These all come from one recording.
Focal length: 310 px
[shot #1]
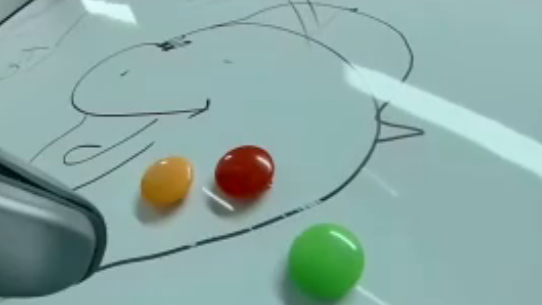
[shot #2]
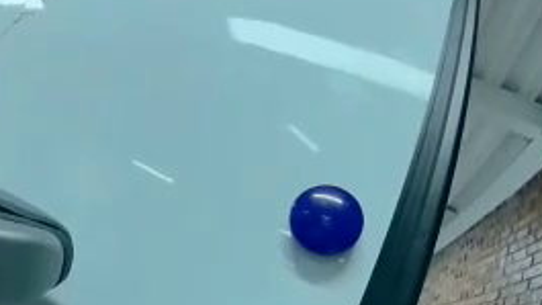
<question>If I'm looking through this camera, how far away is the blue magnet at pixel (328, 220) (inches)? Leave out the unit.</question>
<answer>4.6</answer>
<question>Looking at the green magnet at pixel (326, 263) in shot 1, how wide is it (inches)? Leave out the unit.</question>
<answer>1.2</answer>
